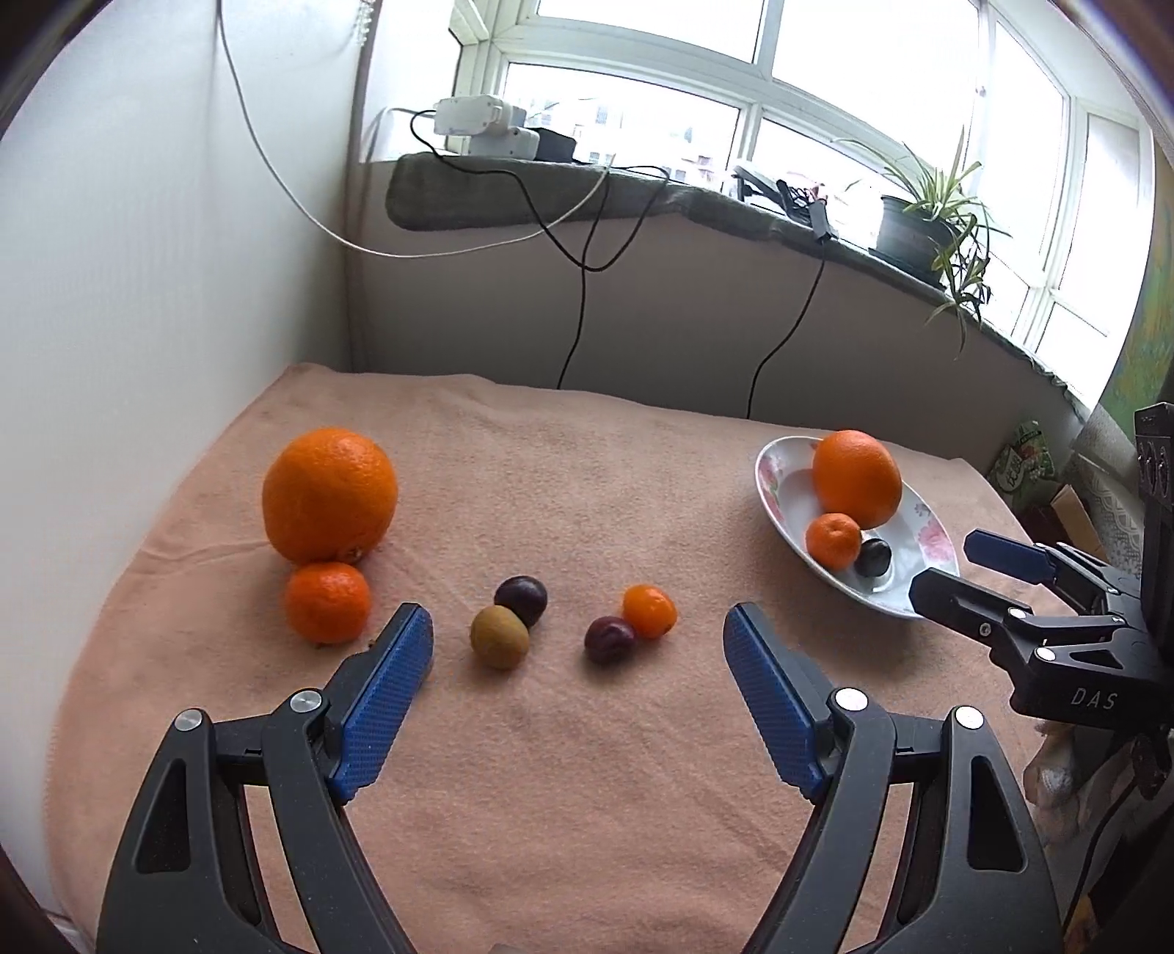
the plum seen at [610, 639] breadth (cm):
2.3
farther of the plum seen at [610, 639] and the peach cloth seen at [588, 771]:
plum
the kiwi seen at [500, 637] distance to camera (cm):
17.8
